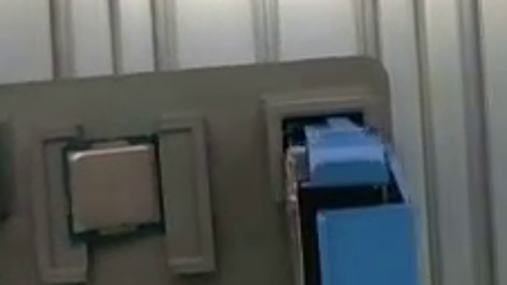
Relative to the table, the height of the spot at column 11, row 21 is 0 centimeters.
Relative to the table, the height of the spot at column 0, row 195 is 2 centimeters.
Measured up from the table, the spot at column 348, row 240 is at 16 centimeters.
